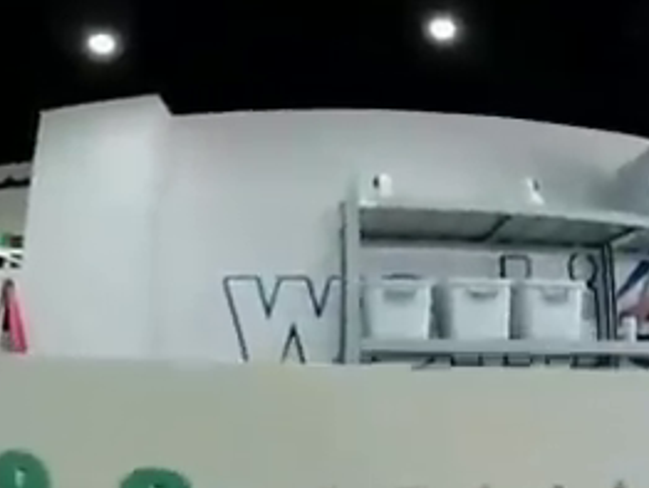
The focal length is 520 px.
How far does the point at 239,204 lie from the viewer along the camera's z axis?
2713mm

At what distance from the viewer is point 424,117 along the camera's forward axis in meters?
2.867

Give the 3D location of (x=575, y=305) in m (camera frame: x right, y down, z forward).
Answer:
(1.056, 0.213, 1.997)

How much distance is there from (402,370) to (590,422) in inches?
2.64

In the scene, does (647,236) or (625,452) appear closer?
(625,452)

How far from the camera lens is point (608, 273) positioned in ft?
8.548

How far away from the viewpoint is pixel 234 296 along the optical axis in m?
2.587

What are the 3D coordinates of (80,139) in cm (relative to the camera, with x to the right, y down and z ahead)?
(-127.7, -60.1, 257.2)

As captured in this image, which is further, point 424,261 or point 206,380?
point 424,261

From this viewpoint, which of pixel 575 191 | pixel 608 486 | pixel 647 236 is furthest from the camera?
pixel 575 191

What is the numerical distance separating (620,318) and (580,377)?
9.309 feet

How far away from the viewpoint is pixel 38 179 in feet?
8.235

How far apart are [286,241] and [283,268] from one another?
14.2cm

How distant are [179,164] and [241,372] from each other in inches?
109.28

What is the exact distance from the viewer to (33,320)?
2.306 metres

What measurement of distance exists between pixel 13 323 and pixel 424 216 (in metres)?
1.979

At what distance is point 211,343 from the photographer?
2.525 m

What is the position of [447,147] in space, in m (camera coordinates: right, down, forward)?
(0.685, -0.541, 2.819)

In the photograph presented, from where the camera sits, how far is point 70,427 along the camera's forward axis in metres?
0.147

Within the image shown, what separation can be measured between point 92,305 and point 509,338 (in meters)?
1.903

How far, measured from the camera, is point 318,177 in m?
2.758

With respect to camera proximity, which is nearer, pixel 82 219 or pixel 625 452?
pixel 625 452

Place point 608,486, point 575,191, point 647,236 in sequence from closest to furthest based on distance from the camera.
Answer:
point 608,486, point 647,236, point 575,191
